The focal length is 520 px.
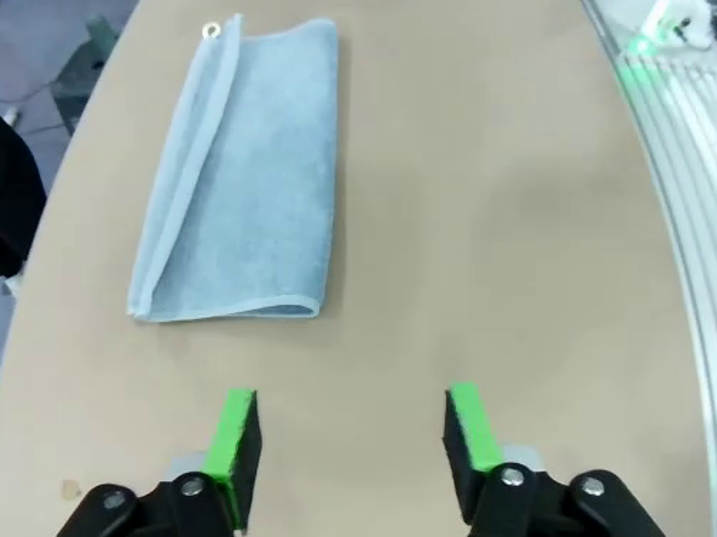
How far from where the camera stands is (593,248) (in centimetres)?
40.4

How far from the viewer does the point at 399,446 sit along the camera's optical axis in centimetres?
34.4

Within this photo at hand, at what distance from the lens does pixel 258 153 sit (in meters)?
0.46

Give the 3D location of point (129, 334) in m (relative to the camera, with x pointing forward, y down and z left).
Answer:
(0.392, 0.053, 0.187)

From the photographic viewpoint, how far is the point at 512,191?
0.43 metres

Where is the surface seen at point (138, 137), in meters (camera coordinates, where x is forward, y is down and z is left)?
(0.490, -0.135, 0.226)

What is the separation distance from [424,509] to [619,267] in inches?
9.80

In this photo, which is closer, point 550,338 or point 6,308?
point 550,338

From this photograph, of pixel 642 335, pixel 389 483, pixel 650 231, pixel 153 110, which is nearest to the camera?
pixel 389 483

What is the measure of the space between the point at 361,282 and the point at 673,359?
26.0 cm

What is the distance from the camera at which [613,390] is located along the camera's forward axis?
0.35 m

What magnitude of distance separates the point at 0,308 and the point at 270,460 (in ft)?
5.01

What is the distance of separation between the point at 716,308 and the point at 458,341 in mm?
384

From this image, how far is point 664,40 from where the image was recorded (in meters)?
0.69

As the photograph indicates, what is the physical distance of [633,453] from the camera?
0.33 m

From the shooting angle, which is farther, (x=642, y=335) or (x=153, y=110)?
(x=153, y=110)

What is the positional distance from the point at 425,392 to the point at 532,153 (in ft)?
0.80

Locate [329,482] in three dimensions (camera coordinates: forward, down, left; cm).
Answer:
(33.5, 14.7, 1.9)

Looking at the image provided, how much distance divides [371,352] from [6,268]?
127.6 centimetres

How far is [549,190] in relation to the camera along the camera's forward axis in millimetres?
432

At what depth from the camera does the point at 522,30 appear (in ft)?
1.75

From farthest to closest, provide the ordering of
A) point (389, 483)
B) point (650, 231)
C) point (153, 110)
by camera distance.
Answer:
point (153, 110), point (650, 231), point (389, 483)
